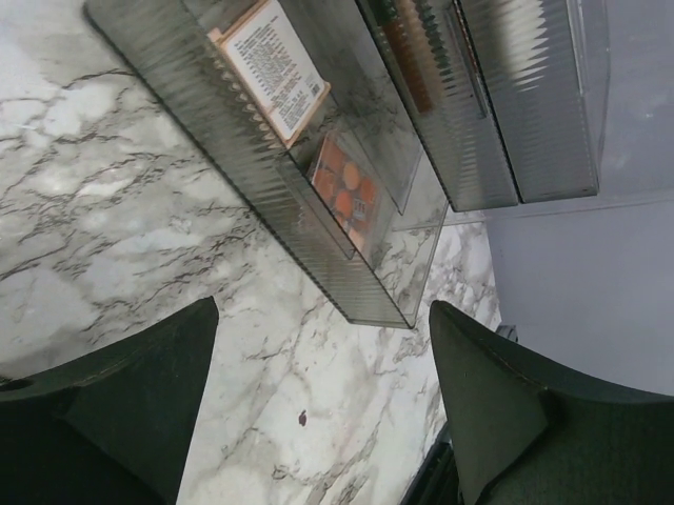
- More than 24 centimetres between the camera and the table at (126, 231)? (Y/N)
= N
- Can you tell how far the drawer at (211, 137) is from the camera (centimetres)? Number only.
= 19.7
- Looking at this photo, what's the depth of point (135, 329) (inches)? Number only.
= 6.9
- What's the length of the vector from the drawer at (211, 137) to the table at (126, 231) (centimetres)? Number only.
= 5.9
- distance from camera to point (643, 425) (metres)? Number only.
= 0.046
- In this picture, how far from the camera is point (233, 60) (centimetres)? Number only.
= 20.6
